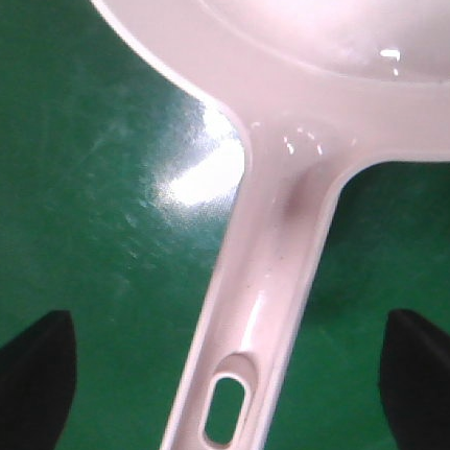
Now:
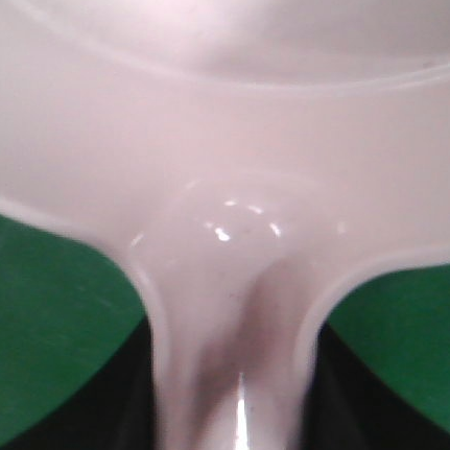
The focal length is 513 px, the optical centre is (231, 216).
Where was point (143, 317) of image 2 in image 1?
on the gripper
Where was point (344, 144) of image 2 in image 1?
[355, 105]
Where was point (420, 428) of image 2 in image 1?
on the gripper
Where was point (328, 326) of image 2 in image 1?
on the gripper
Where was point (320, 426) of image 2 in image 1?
on the gripper
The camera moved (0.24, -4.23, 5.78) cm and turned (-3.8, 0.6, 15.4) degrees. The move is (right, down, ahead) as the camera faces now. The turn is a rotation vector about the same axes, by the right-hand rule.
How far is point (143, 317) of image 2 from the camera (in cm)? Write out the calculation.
In image 1: it moves with the camera, so can't triangulate
Depth: about 10.9 cm
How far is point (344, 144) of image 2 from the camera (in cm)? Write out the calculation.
In image 1: (355, 105)
Lens distortion: small
Without the rotation = (355, 105) rotated by (3.8, -0.6, -15.4) degrees = (313, 41)
Disparity in y = 41 - 144 = -103 px
Pixels from centre = 41 - 216 = -175 px
Depth = (focal length * move down - pixels from centre * move ahead) / disparity = (513 * (-4.23) - (-175) * 5.78) / (-103) = (-2169.99 - (-1011.5)) / (-103) = -1158.49 / (-103) = 11.2 cm
